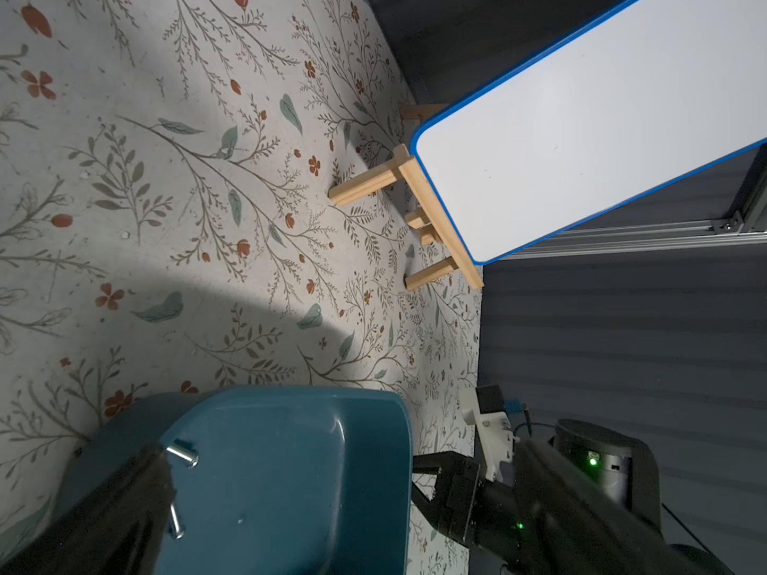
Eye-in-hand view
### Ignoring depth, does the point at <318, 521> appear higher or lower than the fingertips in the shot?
The point at <318, 521> is lower in the shot.

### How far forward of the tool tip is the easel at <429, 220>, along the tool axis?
Around 0.242 m forward.

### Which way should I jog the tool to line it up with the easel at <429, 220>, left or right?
For the easel at <429, 220>, it's right.

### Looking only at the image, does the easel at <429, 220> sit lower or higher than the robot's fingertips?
In the image, the easel at <429, 220> appears higher than the robot's fingertips.

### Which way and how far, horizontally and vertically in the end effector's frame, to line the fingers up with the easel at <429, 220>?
It's 0.084 m right and 0.031 m down.

